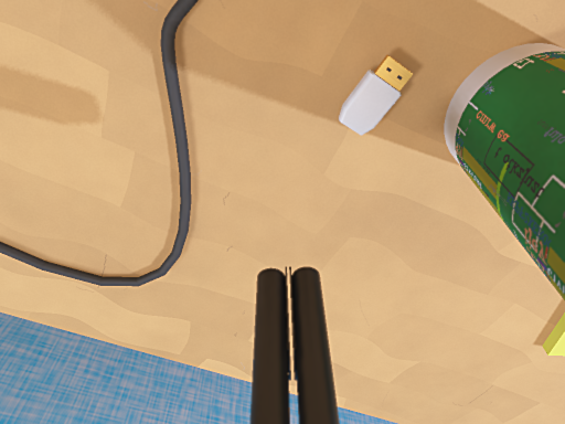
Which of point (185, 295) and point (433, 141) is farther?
point (185, 295)

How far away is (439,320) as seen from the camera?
0.27 metres

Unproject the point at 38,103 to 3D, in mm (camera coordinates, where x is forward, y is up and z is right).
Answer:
(183, 51, -114)

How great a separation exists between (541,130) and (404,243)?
0.12 metres

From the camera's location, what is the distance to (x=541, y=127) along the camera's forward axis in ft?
0.41

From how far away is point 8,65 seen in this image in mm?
174

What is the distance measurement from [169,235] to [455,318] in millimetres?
198

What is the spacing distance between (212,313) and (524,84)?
21.7 cm

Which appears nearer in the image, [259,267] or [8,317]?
[259,267]

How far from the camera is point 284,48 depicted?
16.9 centimetres

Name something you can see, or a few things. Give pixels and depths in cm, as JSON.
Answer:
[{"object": "plug", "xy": [374, 95], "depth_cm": 17.3}]

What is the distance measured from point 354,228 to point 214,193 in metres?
0.08

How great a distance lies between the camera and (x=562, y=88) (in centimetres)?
13.0

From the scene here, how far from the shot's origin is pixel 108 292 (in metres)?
0.26

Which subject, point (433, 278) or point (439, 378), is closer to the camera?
point (433, 278)

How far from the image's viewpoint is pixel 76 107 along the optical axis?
7.26 inches

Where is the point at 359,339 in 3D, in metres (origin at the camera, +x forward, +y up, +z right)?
(0.282, -0.092, 0.055)

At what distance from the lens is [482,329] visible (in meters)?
0.28
